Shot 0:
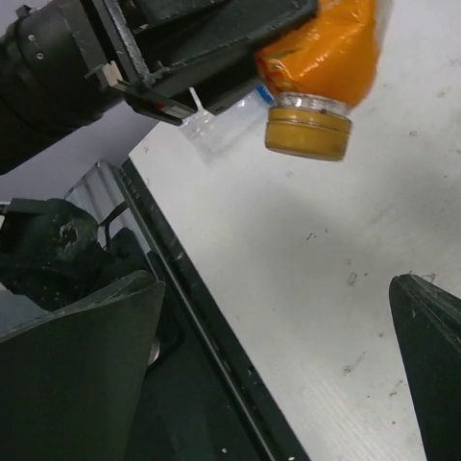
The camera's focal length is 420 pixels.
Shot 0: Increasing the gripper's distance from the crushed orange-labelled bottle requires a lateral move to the left.
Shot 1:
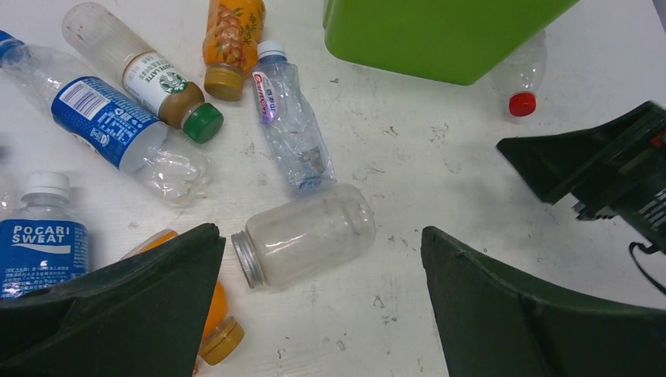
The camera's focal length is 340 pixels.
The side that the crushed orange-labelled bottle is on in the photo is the left.
